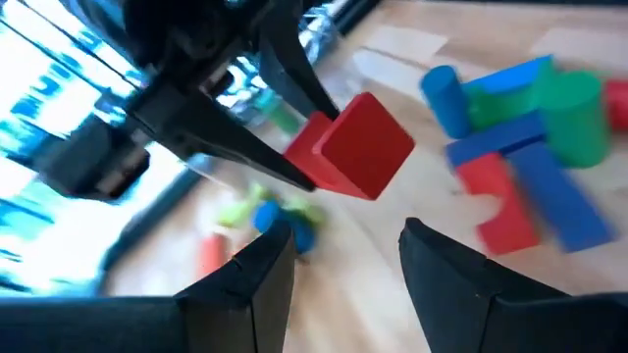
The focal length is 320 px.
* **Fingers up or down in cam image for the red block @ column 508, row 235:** Down
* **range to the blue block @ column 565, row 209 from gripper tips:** 6 in
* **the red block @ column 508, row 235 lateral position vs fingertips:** Right by 4 in
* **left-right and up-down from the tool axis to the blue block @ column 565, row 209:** Right by 5 in, down by 1 in
